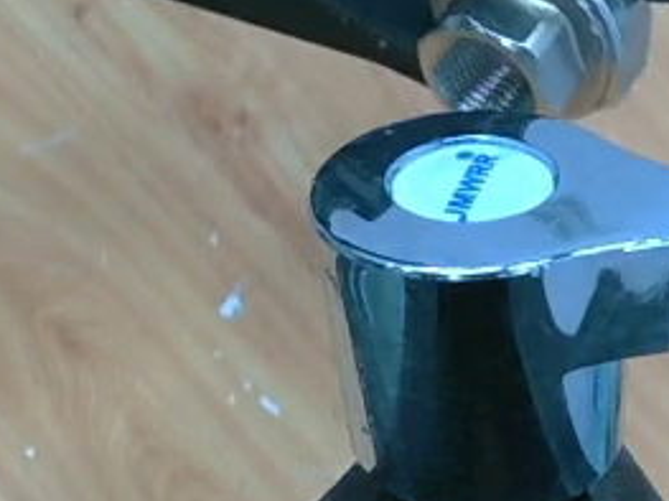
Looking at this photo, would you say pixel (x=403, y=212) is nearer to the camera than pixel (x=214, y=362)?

Yes.

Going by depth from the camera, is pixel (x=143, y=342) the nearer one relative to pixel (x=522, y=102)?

No.

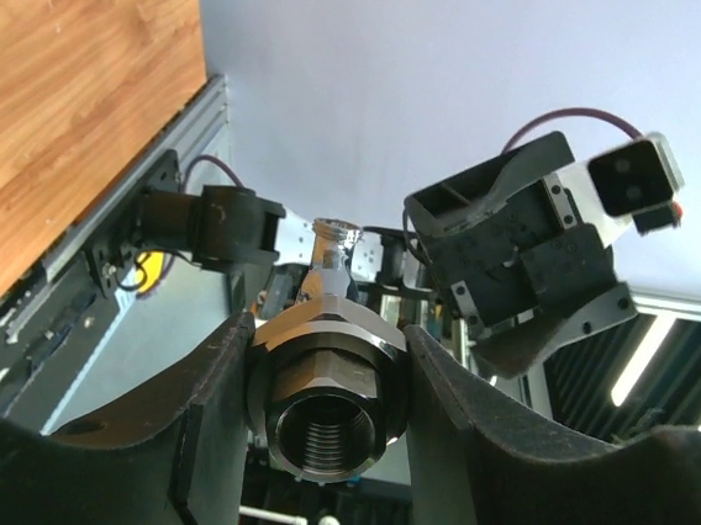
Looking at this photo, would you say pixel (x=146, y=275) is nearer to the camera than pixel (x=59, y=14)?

No.

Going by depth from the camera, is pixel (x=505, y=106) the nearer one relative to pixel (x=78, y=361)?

No.

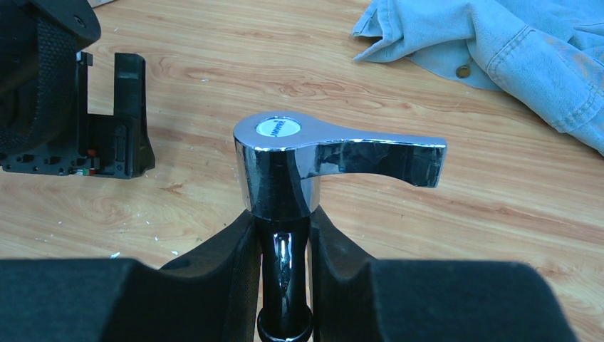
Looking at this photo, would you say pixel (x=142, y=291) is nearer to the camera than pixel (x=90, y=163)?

Yes.

